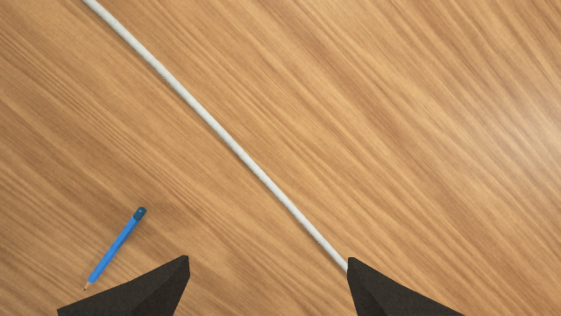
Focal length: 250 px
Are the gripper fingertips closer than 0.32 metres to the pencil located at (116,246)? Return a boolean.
true

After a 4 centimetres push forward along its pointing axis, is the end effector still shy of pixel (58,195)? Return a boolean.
true

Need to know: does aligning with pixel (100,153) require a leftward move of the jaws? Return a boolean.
true

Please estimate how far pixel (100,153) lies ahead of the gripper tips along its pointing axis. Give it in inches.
Something like 2.6 inches.

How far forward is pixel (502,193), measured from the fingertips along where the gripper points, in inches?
About 2.6 inches.

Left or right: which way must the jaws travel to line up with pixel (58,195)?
It's left for pixel (58,195).

